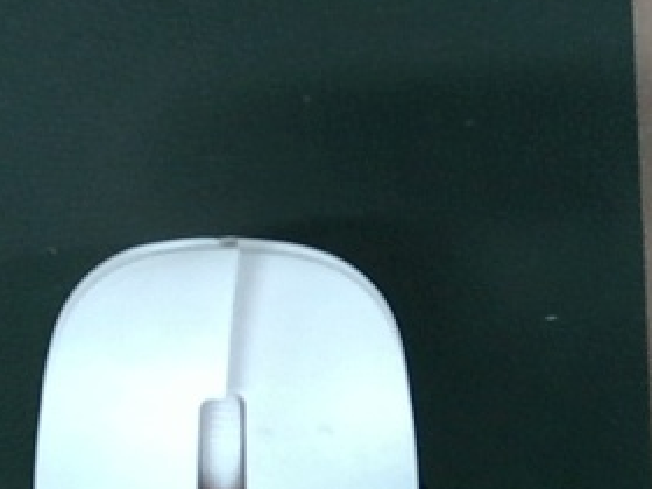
Q: Which is closest to the camera between the mouse at (222, 487) and the spot at (469, 387)?
A: The mouse at (222, 487).
Q: The spot at (241, 157) is how far from the camera?
A: 0.182 m.
Q: Which is more close to camera, the spot at (522, 38) or the spot at (168, 404)?
A: The spot at (168, 404).
Q: is the camera less than 0.09 m away from the spot at (608, 457)
Reply YES or NO.
A: NO.
Q: dist the spot at (397, 133) to the spot at (608, 457)?
A: 0.083 m.
Q: Find the depth of the spot at (562, 180).
A: 0.186 m.
